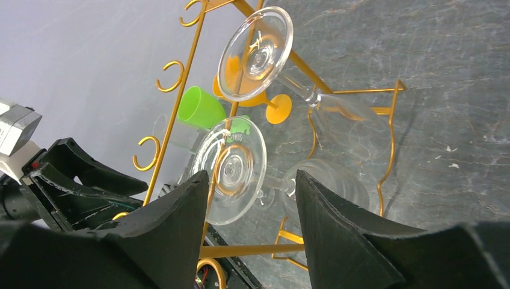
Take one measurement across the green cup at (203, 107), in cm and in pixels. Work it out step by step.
True size ≈ 7.6 cm
Endpoints: (197, 126), (208, 93)
Size in the image = √((208 - 197)² + (126 - 93)²) = 35 px
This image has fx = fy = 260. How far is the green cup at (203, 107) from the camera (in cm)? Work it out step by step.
Distance = focal length · true size / size in the image = 260 · 7.6 / 35 = 56.5 cm
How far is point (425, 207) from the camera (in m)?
0.369
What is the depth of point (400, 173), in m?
0.404
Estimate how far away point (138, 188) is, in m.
0.370
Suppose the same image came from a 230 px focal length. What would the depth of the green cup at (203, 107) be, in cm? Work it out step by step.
Distance = focal length · true size / size in the image = 230 · 7.6 / 35 = 49.9 cm
